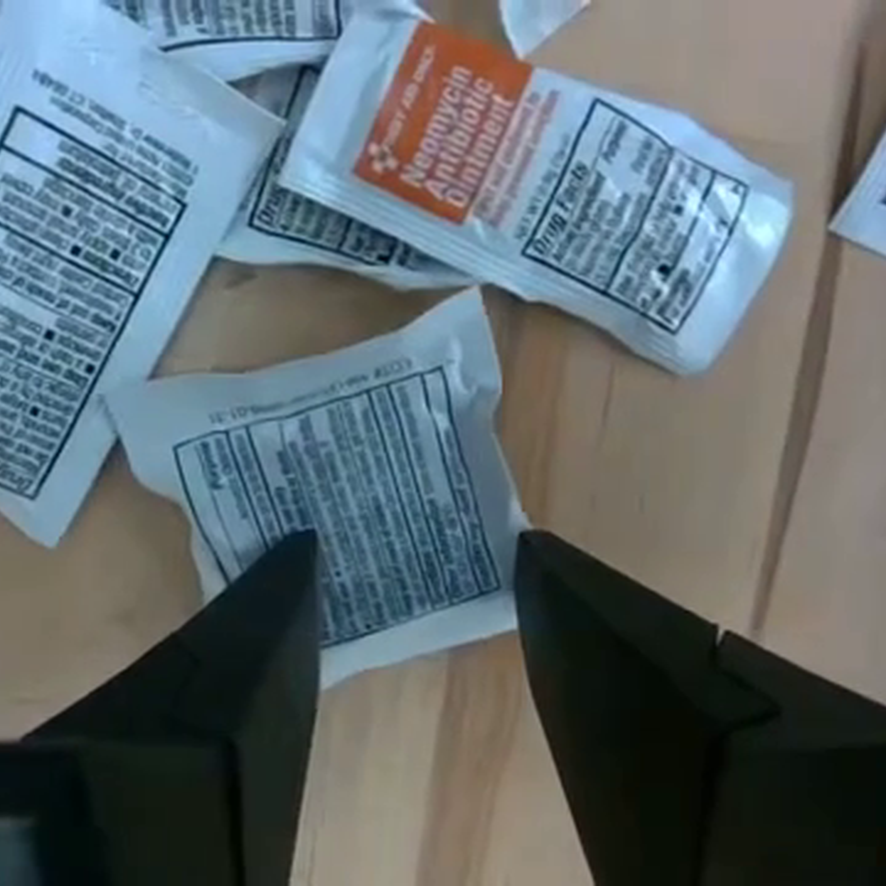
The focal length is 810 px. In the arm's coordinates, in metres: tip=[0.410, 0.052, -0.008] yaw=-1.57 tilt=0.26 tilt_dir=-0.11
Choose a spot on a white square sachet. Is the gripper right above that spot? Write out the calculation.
White square sachet: at (340, 505)
Spot straight below the gripper: (434, 580)
Gap right in the picture ≈ -0.012 m
Gap up in the picture ≈ 0.011 m
Picture right, in the arm's axes = (cos(yaw), sin(yaw)) = (cos(-1.57), sin(-1.57)) = (0.001, -1.000)
Picture up, in the arm's axes = (-sin(yaw), cos(yaw)) = (1.000, 0.001)
Move = gap right * picture right + gap up * picture up = -0.012 * (0.001, -1.000) + 0.011 * (1.000, 0.001) = (0.011, 0.012) m
Goal = tip + move = (0.410, 0.052) + (0.011, 0.012) = (0.421, 0.064) m
Length of the move = sqrt(0.011^2 + 0.012^2) = 0.016 m
Lined up (within 0.02 m)? 0.016 < 0.02, so yes
